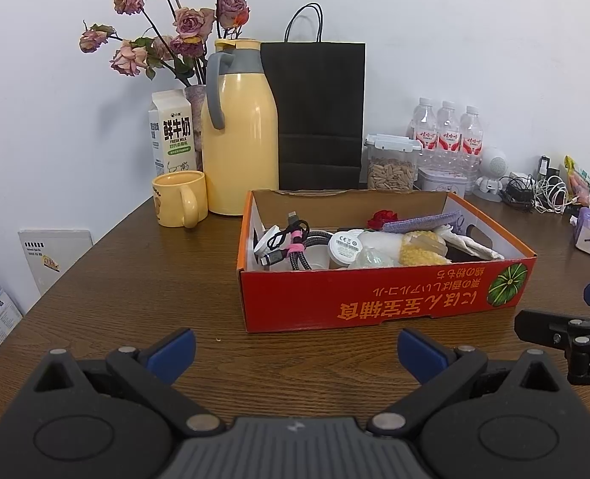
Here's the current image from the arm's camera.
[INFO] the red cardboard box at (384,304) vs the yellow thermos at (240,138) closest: The red cardboard box.
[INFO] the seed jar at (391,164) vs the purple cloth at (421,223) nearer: The purple cloth.
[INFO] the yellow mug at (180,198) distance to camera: 477 mm.
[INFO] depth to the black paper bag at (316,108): 611 mm.
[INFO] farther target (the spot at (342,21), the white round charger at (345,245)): The spot at (342,21).
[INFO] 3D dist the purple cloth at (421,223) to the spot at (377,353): 167 mm.
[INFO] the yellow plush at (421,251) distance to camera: 332 mm.
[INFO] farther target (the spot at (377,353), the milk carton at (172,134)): The milk carton at (172,134).
